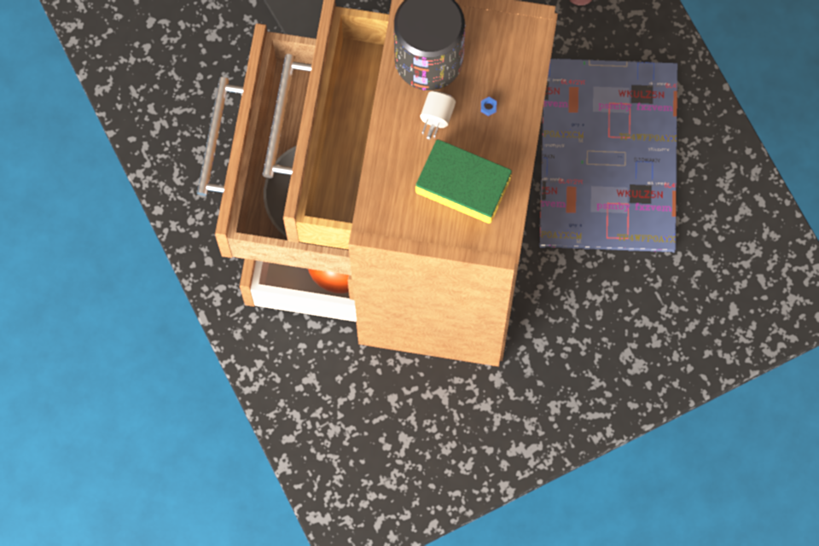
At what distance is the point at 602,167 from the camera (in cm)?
290.2

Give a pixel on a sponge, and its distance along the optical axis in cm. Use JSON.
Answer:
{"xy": [463, 181], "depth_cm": 239.7}

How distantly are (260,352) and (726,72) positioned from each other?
1179 mm

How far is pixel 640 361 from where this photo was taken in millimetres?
2847

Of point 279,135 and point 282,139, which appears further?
point 282,139

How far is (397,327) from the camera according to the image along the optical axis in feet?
8.965

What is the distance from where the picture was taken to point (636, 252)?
2883mm

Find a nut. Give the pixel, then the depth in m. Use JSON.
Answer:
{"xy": [490, 101], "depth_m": 2.442}

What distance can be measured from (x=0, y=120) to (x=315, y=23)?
2.980ft

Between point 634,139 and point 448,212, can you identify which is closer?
point 448,212

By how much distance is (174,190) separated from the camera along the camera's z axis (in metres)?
2.906

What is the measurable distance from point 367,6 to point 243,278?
0.435m

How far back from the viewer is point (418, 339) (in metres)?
2.774

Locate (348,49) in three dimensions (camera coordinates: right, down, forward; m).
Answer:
(-0.069, -0.253, 2.579)

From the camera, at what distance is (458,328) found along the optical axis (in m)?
2.686

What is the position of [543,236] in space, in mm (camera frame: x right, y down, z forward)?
(169, -46, 2879)

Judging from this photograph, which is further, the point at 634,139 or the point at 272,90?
the point at 634,139

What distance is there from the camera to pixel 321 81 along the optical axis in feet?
8.160

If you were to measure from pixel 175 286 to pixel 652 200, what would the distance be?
995 millimetres
